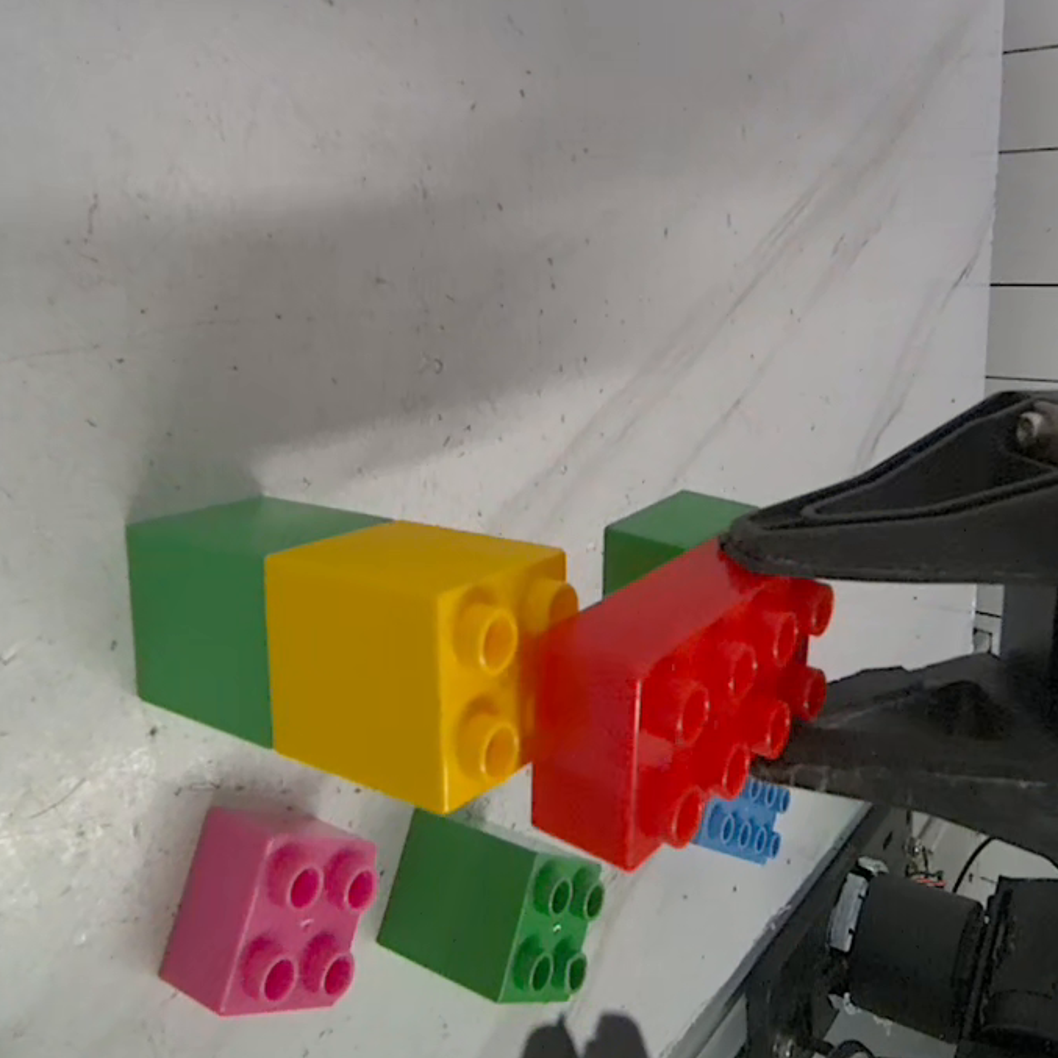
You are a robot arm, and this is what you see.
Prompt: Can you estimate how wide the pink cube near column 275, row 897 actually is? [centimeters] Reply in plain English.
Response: Side to side, the width of the pink cube near column 275, row 897 is about 3.7 centimeters.

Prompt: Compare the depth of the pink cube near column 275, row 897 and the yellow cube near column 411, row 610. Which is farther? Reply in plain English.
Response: Of the pink cube near column 275, row 897 and the yellow cube near column 411, row 610, the camera is farther from the pink cube.

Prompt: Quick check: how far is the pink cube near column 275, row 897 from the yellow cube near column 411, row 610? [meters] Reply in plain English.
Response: distance from the pink cube near column 275, row 897 to the yellow cube near column 411, row 610 is roughly 0.083 meters

